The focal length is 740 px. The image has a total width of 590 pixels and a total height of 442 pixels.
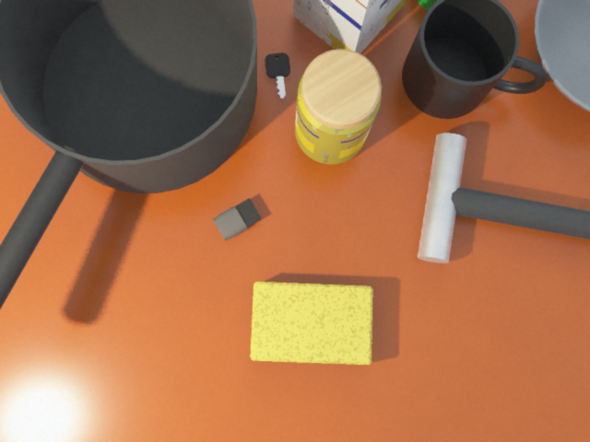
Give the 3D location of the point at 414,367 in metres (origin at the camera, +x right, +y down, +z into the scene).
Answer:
(0.102, 0.125, 0.632)

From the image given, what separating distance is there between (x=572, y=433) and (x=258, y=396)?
26.8 cm

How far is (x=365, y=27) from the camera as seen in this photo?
24.18 inches

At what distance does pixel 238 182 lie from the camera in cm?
65.6

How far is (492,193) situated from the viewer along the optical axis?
0.640m

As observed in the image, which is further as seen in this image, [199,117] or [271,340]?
[199,117]

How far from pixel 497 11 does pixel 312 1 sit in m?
0.152

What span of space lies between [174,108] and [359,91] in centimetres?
19.1

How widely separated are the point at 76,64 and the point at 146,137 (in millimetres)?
94

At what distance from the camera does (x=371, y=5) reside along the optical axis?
22.64 inches

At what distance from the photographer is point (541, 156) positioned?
66.7 cm

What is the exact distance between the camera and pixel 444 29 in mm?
664

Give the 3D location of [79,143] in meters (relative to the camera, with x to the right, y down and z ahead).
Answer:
(-0.190, -0.069, 0.654)

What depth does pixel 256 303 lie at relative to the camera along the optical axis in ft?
2.003

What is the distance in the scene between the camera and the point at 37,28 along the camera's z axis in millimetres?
626

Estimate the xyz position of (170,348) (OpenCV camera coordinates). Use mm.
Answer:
(-106, 109, 629)

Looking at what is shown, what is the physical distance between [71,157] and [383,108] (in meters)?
0.282

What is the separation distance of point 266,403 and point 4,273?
242 millimetres

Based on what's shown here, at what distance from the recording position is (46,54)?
65.8 cm

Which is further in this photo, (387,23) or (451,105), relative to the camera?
(387,23)
